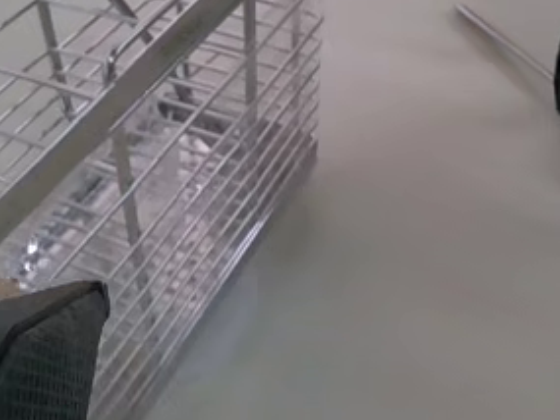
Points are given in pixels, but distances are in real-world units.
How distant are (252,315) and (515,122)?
7.50 inches

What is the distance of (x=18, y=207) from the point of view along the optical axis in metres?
0.187

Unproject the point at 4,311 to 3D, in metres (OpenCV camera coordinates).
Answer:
(-0.030, 0.011, 0.085)

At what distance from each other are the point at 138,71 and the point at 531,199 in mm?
227

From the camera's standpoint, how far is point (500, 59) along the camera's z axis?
0.462 meters

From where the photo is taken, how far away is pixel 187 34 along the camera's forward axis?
0.780 feet

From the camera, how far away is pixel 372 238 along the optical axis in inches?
14.08

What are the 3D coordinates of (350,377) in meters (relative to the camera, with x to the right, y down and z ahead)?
(0.028, 0.067, 0.303)

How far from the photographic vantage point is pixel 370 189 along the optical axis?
38.2 cm

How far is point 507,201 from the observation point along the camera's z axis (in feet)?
1.233

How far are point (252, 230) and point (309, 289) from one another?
0.122 ft

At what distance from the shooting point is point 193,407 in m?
0.293

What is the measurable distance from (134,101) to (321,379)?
0.139 meters

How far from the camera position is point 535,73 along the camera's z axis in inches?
17.80

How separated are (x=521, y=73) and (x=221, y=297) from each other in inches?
9.32

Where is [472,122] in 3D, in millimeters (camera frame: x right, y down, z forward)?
(104, -47, 419)

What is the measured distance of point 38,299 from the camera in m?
0.091
